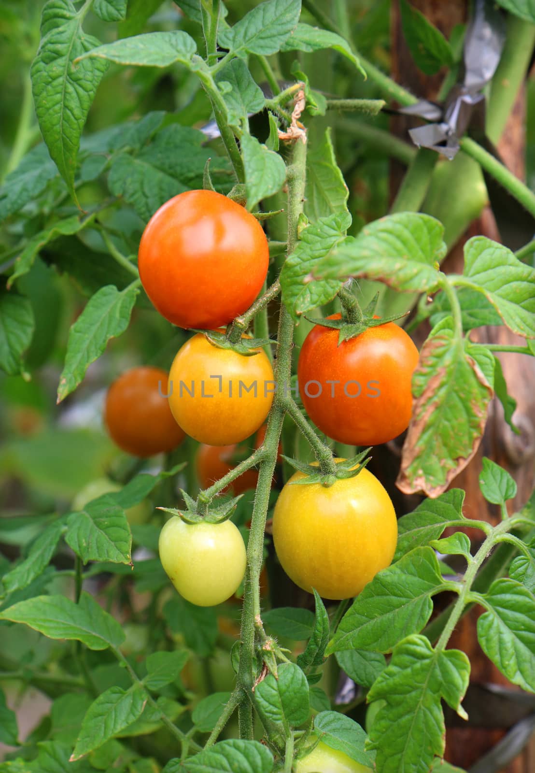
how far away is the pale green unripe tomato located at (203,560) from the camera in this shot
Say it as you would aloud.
Forty centimetres
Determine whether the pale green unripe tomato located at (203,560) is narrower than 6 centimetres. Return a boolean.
True
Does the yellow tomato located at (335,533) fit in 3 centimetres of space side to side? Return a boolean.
False
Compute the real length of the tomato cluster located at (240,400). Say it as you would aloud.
Twenty-three centimetres
